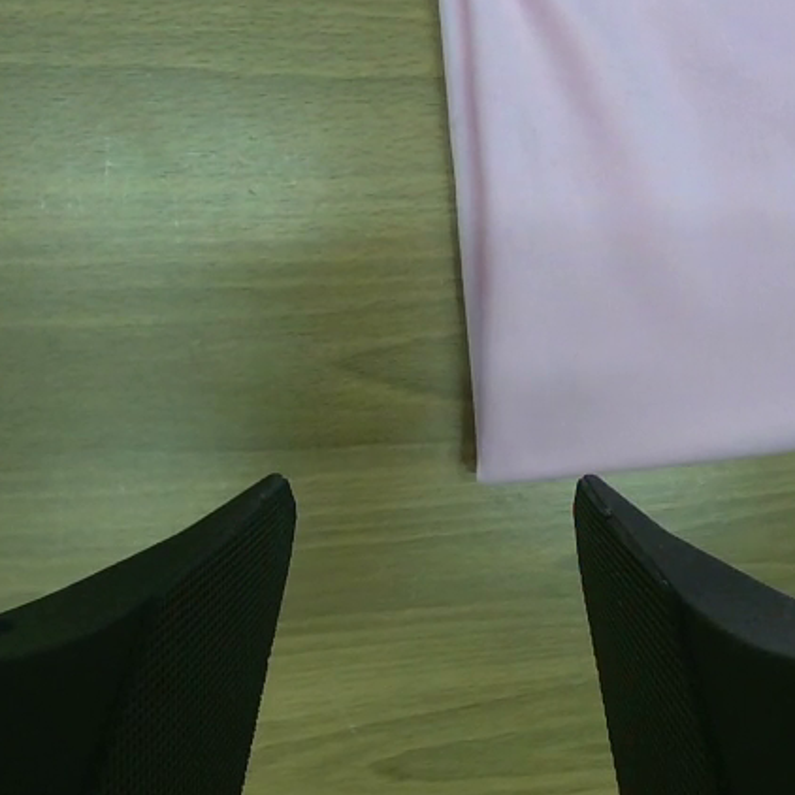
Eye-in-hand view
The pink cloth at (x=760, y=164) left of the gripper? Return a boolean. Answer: False
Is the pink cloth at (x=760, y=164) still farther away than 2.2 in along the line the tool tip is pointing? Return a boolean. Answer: True
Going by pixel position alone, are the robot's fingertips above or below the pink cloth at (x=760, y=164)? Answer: Below
